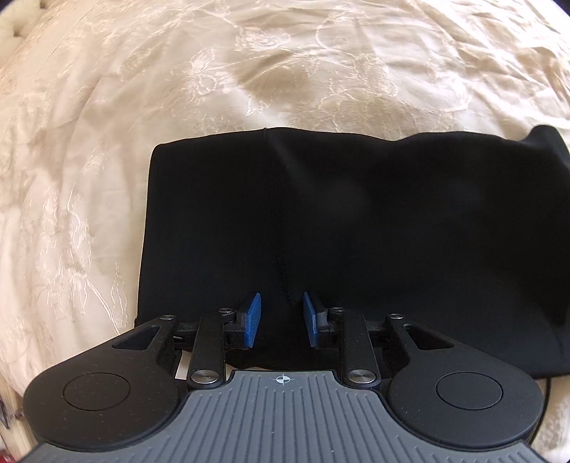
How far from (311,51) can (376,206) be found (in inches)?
6.34

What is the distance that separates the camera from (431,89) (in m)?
0.175

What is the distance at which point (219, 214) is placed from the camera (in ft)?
0.510

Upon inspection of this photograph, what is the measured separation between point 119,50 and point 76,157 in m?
0.177

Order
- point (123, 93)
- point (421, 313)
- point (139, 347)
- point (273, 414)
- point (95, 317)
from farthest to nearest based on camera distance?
point (123, 93) → point (95, 317) → point (421, 313) → point (139, 347) → point (273, 414)

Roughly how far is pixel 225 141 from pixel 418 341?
0.157 metres

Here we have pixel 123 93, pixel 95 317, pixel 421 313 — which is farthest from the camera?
pixel 123 93

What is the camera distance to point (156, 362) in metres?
0.064

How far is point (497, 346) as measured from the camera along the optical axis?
0.121m

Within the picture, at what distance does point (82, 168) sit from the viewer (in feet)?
0.744

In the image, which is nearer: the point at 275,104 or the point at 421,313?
the point at 421,313

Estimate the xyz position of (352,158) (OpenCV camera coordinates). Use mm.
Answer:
(42, -48, 152)

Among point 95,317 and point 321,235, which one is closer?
point 321,235

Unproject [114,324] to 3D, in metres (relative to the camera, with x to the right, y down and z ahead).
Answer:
(-0.132, 0.068, 0.170)

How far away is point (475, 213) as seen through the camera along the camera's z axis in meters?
0.129

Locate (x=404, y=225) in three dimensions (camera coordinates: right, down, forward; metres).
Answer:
(0.068, -0.007, 0.139)

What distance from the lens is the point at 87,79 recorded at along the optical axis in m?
0.254

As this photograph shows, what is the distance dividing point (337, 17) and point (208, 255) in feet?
0.869

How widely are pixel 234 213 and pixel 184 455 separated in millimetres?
132

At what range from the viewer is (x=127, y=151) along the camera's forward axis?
0.706 ft

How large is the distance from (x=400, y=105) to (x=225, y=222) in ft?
0.522

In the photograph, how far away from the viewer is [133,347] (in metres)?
0.073

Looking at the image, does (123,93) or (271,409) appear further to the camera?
(123,93)
